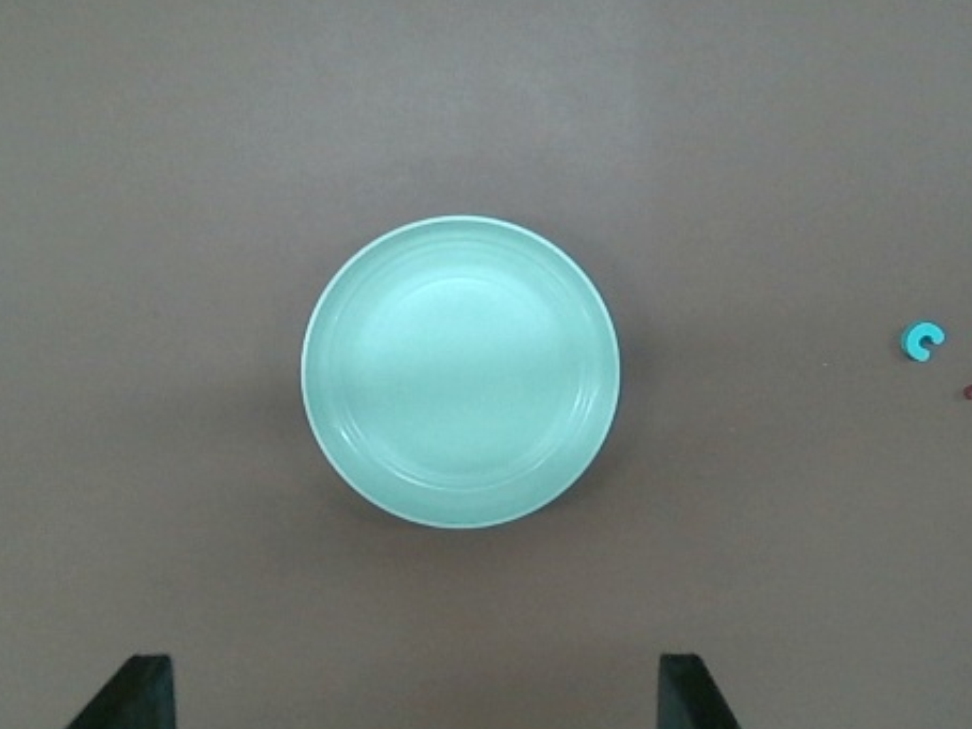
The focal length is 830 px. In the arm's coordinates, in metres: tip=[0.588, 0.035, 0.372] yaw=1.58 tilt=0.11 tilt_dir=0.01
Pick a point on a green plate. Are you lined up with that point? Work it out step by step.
Green plate: at (460, 355)
Where the gripper would land: (454, 342)
Error right in the picture ≈ 0.003 m
Error up in the picture ≈ -0.009 m
Picture right, in the arm's axes = (cos(yaw), sin(yaw)) = (cos(1.58), sin(1.58)) = (-0.009, 1.000)
Picture up, in the arm's axes = (-sin(yaw), cos(yaw)) = (-1.000, -0.009)
Move = error right · picture right + error up · picture up = 0.003 · (-0.009, 1.000) + (-0.009) · (-1.000, -0.009) = (0.009, 0.003) m
Goal = tip + move = (0.588, 0.035) + (0.009, 0.003) = (0.597, 0.038) m
Length of the move = √(0.009² + 0.003²) = 0.009 m
Lined up (within 0.02 m)? 0.009 < 0.02, so yes
